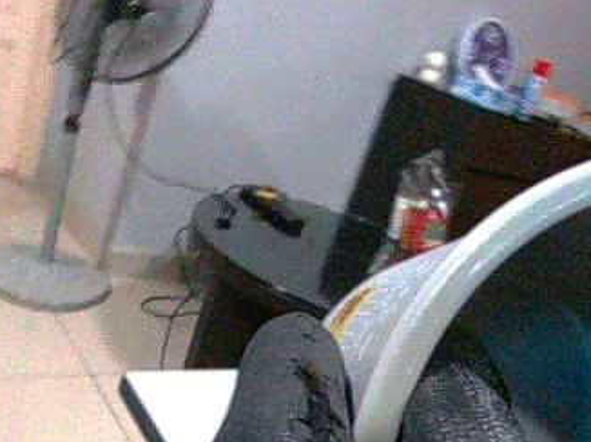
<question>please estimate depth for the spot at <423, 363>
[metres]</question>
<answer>0.071 metres</answer>
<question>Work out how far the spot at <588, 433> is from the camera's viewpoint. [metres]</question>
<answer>0.134 metres</answer>
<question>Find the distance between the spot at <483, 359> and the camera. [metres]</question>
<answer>0.072 metres</answer>
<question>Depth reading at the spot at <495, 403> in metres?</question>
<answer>0.067 metres</answer>
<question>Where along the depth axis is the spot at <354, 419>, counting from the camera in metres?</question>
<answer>0.070 metres</answer>
